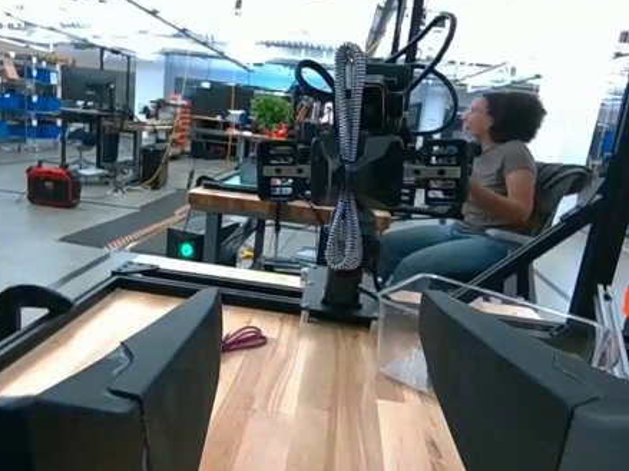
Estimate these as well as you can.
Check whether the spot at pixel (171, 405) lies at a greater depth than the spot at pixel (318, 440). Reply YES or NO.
NO

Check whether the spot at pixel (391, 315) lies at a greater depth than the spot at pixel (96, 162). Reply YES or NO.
NO

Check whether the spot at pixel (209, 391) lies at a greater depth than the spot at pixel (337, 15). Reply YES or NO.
NO

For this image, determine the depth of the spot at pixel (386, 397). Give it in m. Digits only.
0.539

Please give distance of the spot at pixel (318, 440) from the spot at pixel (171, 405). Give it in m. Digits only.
0.420

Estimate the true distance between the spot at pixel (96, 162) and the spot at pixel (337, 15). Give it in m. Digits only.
3.242

